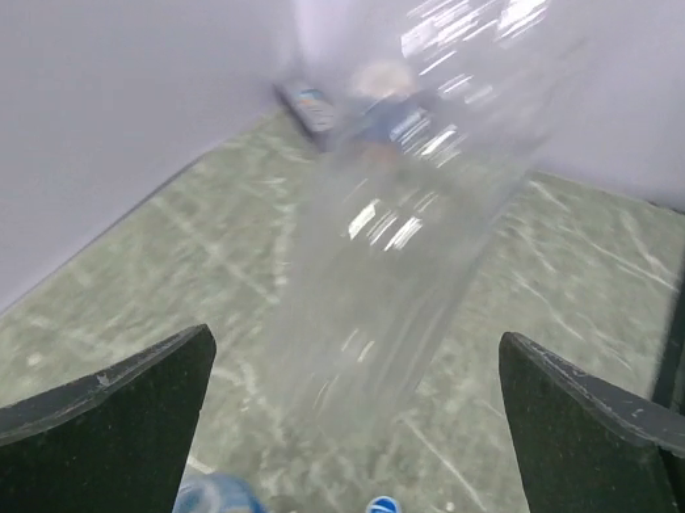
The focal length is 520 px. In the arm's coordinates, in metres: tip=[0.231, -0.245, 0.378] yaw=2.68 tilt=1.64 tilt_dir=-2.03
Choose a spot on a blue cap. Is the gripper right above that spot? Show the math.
Blue cap: at (382, 511)
Where the gripper would land: below the image
Offset right in the image ≈ -0.002 m
Offset up in the image ≈ 0.076 m
Image right, in the arm's axes = (cos(yaw), sin(yaw)) = (cos(2.68), sin(2.68)) = (-0.895, 0.445)
Image up, in the arm's axes = (-sin(yaw), cos(yaw)) = (-0.445, -0.895)
Move = offset right × image right + offset up × image up = -0.002 × (-0.895, 0.445) + 0.076 × (-0.445, -0.895) = (-0.032, -0.069) m
Goal = tip + move = (0.231, -0.245) + (-0.032, -0.069) = (0.199, -0.314) m
Distance to move = √((-0.032)² + (-0.069)²) = 0.076 m
Lined up (within 0.02 m)? 0.076 ≥ 0.02, so no
